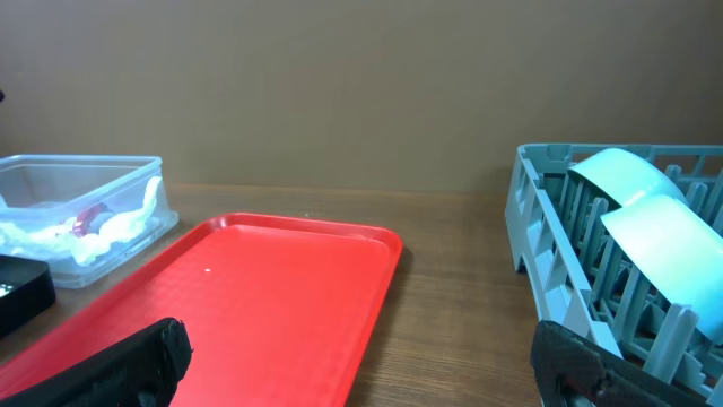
Query: Along the approach direction, how far is the bowl at x=667, y=239 past the fingertips (inches)? Reply in plain English.
Result: Close to 6 in.
